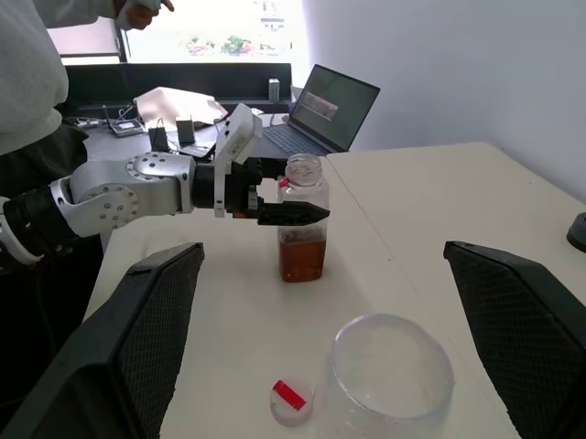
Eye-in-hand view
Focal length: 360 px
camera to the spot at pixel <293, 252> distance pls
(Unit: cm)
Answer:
43.1
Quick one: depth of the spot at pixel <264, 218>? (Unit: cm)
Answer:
38.7
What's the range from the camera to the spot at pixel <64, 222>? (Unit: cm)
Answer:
33.0
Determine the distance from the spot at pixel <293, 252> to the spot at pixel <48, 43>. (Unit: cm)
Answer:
41.2
